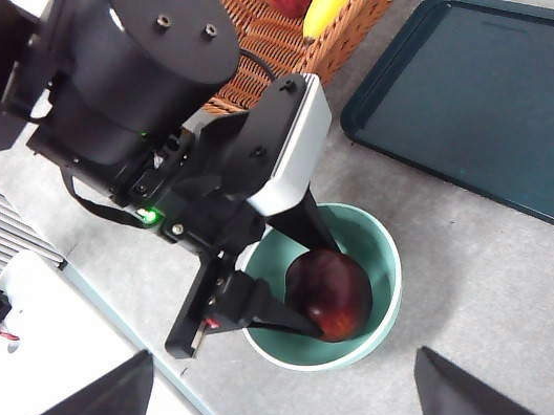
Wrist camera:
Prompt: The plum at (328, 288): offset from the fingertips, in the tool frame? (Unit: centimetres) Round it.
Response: It's 3cm to the right, 6cm down and 16cm forward in the gripper's frame.

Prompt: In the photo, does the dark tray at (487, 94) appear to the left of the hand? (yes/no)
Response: No

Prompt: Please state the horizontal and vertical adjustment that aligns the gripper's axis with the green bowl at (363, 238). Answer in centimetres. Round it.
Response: Move 6cm to the right and 4cm down.

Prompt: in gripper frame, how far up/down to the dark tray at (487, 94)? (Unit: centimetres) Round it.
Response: It's 5cm up in the gripper's frame.

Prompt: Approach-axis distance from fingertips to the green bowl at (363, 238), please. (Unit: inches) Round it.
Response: 8in along the approach axis.

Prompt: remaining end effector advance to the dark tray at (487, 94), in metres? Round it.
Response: 0.29m along the approach axis.

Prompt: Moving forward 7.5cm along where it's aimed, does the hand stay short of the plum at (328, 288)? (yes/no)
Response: Yes

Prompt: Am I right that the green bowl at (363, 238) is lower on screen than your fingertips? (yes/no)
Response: No.

